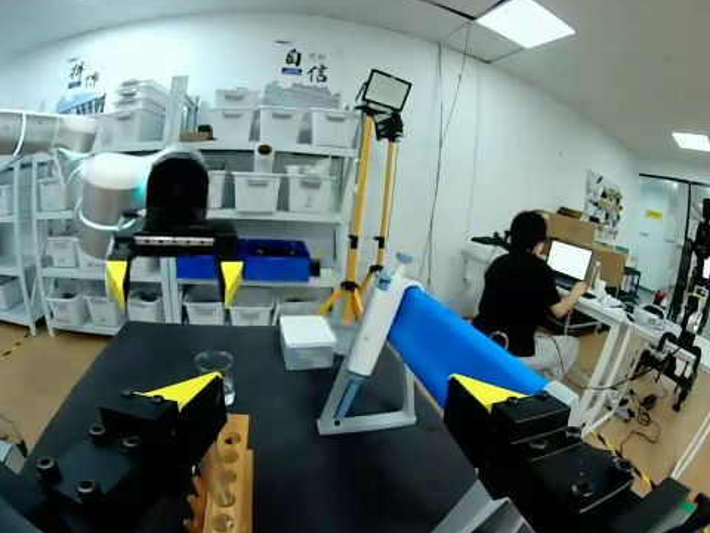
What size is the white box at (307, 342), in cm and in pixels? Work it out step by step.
Physical size ≈ 10.8 cm
Endpoints: (282, 344), (335, 340)
Size in pixels = √((335 - 282)² + (344 - 340)²) = 53 px
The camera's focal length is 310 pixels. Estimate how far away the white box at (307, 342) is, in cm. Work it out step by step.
Distance from the camera = focal length × physical size / size in pixels = 310 × 10.8 / 53 = 63.2 cm
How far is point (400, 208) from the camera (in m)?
2.551
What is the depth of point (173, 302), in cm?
183.4
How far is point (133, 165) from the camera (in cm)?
38.1
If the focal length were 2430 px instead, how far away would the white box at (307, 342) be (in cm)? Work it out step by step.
Distance from the camera = focal length × physical size / size in pixels = 2430 × 10.8 / 53 = 495.2 cm
